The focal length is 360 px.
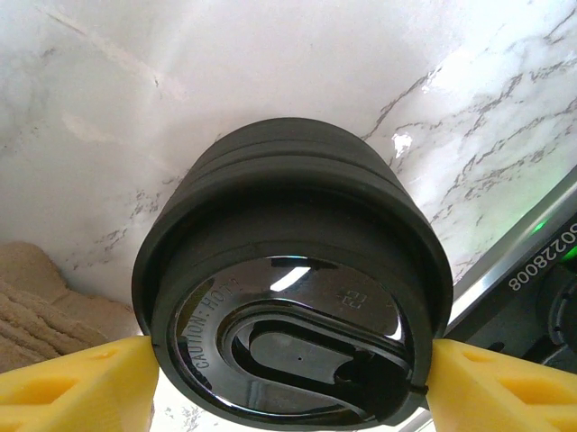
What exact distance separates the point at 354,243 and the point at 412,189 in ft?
0.225

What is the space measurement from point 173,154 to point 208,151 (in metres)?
0.019

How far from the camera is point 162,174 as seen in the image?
0.130 m

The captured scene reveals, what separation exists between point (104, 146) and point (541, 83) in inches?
5.87

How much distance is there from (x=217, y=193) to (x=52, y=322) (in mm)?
66

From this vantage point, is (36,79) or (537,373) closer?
(537,373)

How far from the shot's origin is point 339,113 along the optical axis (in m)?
0.120

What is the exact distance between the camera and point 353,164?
8.7 cm

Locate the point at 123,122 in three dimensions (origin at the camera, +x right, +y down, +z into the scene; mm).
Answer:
(-57, -33, 122)

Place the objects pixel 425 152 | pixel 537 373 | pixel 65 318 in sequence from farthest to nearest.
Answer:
pixel 425 152, pixel 65 318, pixel 537 373

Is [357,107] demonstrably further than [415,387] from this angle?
Yes

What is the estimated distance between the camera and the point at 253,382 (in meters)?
0.096

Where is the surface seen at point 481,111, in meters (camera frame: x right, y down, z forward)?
(0.065, -0.036, 0.119)

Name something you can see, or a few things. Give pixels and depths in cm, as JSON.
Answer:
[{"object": "dark housing", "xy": [544, 261], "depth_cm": 14.3}, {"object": "black lid", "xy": [288, 333], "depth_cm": 8.7}]

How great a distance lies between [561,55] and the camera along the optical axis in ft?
0.364

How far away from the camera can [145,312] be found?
9.3 centimetres

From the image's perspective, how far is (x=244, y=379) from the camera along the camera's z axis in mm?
95

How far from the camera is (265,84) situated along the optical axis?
116 mm
